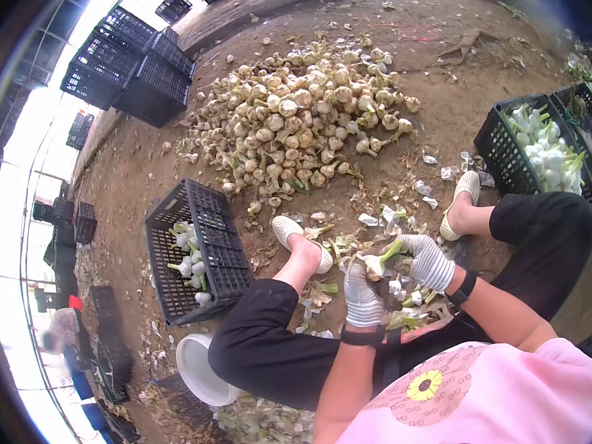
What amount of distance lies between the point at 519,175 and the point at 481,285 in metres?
0.430

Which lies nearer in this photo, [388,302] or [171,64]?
[388,302]

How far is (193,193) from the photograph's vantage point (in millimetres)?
701

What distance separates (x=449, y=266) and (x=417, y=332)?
24.6cm

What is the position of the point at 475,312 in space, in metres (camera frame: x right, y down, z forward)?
(0.274, 0.142, 0.249)

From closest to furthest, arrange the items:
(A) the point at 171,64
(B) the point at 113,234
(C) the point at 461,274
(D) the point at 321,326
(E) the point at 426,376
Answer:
(E) the point at 426,376, (C) the point at 461,274, (D) the point at 321,326, (A) the point at 171,64, (B) the point at 113,234

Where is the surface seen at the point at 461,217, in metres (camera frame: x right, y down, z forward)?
(0.430, -0.016, 0.478)

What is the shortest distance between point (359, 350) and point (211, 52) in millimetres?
1791

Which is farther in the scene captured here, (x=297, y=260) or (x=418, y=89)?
(x=418, y=89)

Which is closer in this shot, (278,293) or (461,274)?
(461,274)

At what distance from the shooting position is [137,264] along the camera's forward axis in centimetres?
113.6

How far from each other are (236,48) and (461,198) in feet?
4.916

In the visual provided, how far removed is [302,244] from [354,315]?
334mm

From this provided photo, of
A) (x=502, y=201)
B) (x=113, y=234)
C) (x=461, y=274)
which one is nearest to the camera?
(x=461, y=274)

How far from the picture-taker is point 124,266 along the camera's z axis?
122.2cm

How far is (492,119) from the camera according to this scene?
399mm

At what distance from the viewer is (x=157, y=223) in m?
0.794

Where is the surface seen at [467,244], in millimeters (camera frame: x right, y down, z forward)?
(524, 66, 550)

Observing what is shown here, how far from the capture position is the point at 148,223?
766mm

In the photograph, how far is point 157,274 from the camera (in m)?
0.694

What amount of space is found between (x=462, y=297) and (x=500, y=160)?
1.699 feet

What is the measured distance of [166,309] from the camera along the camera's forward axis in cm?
65.3

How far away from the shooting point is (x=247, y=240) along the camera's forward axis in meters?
0.809
